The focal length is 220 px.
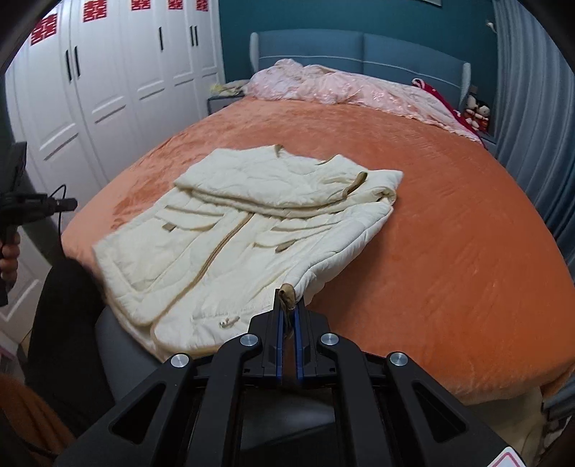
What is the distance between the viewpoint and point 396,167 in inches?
23.32

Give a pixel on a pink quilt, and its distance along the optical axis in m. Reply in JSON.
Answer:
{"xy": [341, 86], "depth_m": 1.181}

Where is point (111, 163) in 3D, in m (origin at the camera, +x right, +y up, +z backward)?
(-1.129, 0.497, -1.027)

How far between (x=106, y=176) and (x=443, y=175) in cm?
172.7

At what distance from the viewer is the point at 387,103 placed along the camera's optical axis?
114.4 cm

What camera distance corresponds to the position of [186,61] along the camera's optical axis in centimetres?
129.0

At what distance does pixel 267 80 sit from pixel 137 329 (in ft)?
5.537

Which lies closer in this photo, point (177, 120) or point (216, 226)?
point (216, 226)

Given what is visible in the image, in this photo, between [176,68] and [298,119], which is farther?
[176,68]

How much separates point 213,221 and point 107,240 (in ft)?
0.876

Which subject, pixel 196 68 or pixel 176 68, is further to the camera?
pixel 196 68

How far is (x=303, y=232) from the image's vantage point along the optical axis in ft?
1.132

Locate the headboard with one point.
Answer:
(359, 50)

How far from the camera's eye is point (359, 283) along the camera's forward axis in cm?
32.4

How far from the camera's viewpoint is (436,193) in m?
0.500

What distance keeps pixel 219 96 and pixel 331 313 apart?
2163 mm

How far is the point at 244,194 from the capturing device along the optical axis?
0.411 metres

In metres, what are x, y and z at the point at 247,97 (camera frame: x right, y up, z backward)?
(-0.313, 1.098, -1.428)

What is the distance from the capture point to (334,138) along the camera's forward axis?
74.6 centimetres
